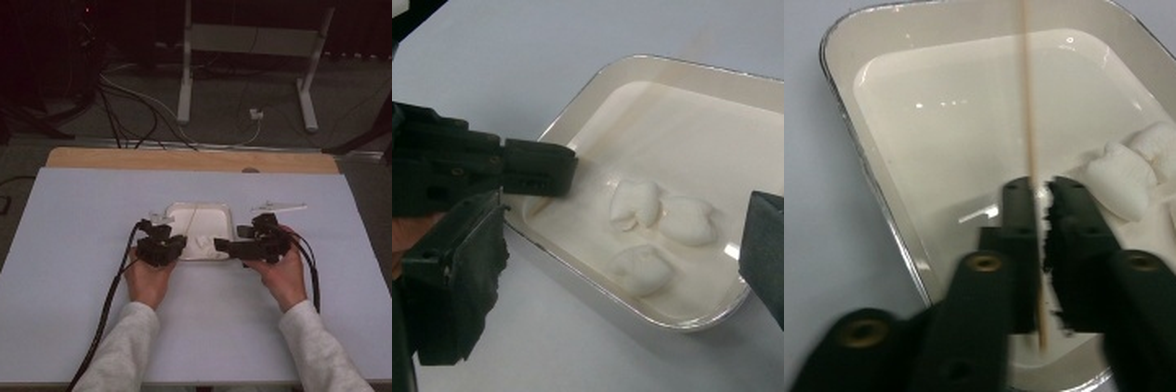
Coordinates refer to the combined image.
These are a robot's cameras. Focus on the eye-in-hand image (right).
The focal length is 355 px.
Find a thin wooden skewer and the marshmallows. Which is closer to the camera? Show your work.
Thin wooden skewer: pixel (1026, 115), depth: about 15.2 cm
Marshmallows: pixel (1124, 175), depth: about 12.5 cm
Compare the depths: 12.5 < 15.2
Answer: marshmallows
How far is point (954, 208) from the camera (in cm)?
12.1
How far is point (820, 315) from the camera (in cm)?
9.7
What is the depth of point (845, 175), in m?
0.12
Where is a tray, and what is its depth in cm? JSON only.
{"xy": [917, 145], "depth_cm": 13.0}
